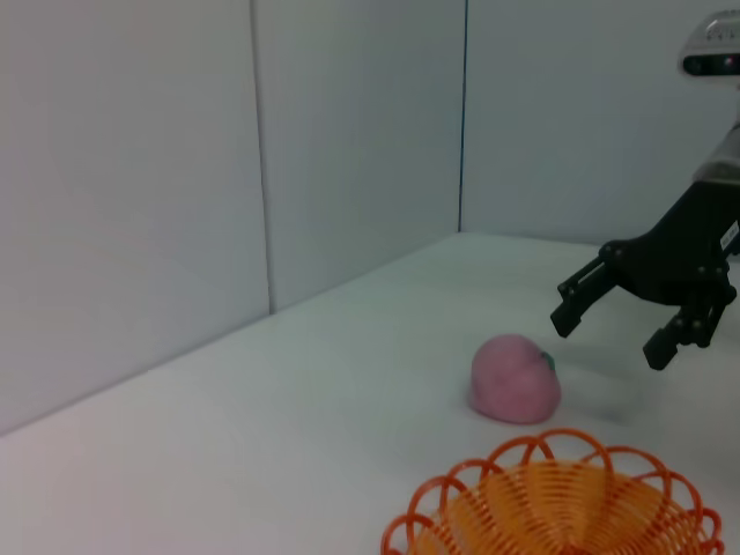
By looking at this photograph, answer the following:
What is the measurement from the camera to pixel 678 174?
0.800 meters

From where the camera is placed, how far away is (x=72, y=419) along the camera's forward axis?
0.482 meters

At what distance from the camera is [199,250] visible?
0.570 metres

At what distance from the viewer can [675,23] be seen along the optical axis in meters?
0.758

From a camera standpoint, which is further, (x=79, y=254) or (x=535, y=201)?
(x=535, y=201)

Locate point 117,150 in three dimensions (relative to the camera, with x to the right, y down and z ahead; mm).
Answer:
(-170, -91, 493)

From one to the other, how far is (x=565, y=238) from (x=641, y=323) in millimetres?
269

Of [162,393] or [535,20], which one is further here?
[535,20]

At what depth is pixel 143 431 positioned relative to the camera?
0.463 meters

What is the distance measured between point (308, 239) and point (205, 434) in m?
0.267

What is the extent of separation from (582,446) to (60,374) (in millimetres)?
348

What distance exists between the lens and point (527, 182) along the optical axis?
2.897 feet

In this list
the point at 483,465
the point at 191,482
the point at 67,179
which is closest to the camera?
the point at 483,465

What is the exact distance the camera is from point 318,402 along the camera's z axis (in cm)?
49.6

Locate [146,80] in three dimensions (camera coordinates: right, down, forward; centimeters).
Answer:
(-15.2, -14.2, 50.2)

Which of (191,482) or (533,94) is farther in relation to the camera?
(533,94)

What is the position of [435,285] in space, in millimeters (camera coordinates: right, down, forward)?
(77, 4, 739)

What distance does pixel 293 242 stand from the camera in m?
0.663

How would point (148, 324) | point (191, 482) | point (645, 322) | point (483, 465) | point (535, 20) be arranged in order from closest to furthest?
point (483, 465), point (191, 482), point (148, 324), point (645, 322), point (535, 20)

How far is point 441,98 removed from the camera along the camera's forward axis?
2.755ft

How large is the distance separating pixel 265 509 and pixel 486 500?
122 millimetres

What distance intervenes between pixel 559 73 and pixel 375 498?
0.614 m

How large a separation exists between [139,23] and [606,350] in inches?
16.91
